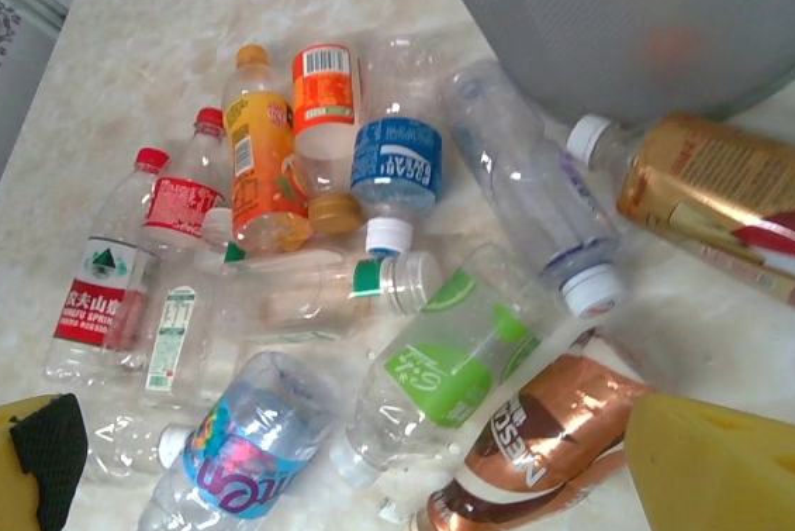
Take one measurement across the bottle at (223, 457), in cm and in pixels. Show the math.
True span ≈ 6.6 cm
Edge pixels: (193, 434), (277, 498)
Span in the image = √((277 − 193)² + (498 − 434)²) = 106 px
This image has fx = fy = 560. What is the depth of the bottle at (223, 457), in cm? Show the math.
Depth = focal length × true span / span in the image = 560 × 6.6 / 106 = 34.9 cm
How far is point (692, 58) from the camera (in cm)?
27.2
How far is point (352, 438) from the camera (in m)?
0.32
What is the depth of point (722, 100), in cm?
30.9
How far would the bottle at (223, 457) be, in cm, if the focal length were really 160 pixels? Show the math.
Depth = focal length × true span / span in the image = 160 × 6.6 / 106 = 10.0 cm
